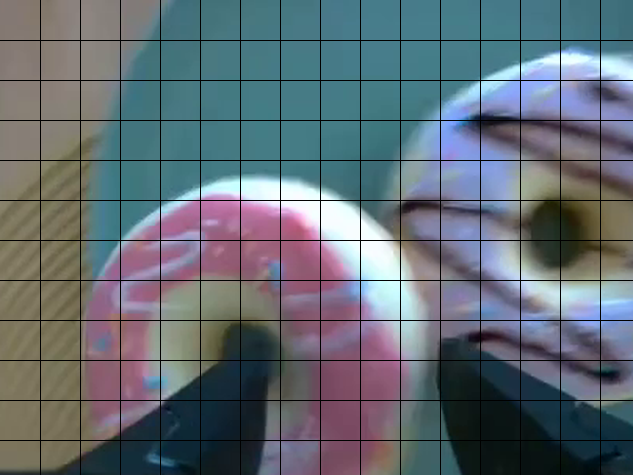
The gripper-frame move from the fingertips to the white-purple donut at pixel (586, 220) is 5 centimetres right, 3 centimetres up and 2 centimetres forward.
